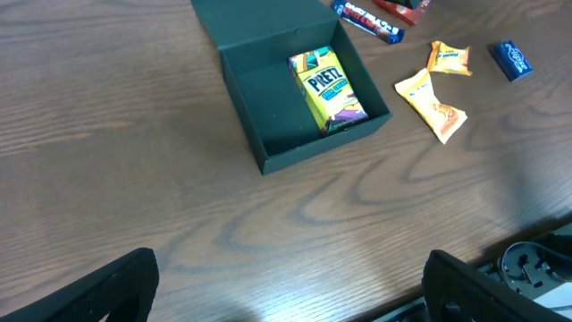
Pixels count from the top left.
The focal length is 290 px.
[request] Is the lid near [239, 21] right of the gripper or left of it? Return JSON.
[reply] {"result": "left"}
[request] Tell me whether the jaws would still fall short of the lid once pushed 0.6 metres along their axis. Return JSON.
[reply] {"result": false}
